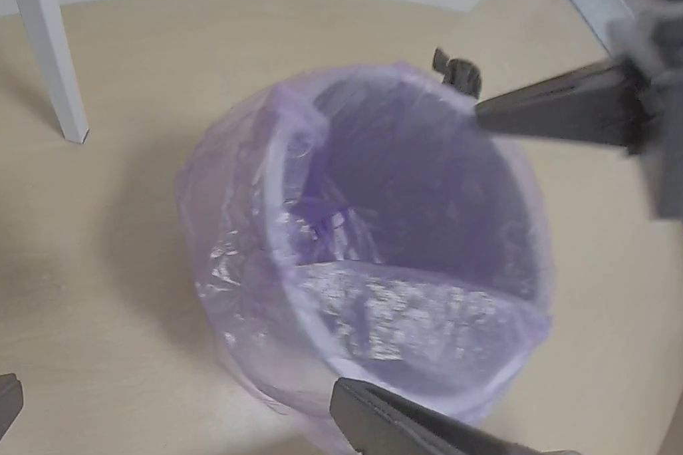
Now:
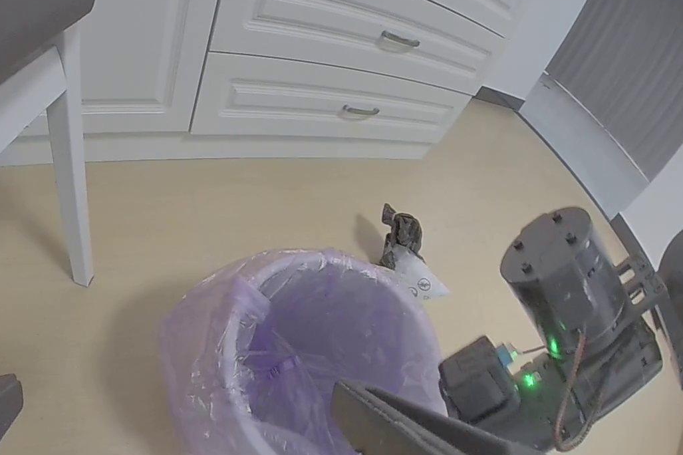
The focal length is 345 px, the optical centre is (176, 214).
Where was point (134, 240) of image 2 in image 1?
[136, 84]
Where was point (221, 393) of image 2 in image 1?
[259, 255]
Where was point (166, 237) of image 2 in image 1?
[175, 78]
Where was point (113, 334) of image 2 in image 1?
[115, 196]
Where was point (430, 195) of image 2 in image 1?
[480, 52]
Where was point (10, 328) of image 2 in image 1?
out of view
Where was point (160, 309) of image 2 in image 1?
[171, 163]
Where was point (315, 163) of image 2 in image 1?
[351, 0]
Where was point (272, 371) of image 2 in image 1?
[321, 232]
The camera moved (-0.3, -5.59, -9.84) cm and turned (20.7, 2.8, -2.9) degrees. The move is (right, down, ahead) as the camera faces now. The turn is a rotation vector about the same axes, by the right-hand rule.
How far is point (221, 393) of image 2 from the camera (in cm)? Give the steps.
Match in image 1: (259, 255)
Lens distortion: too large to triangulate
Depth ≈ 24.5 cm
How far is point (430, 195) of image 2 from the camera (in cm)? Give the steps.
Match in image 1: (480, 52)
Lens distortion: too large to triangulate
Depth ≈ 84.4 cm
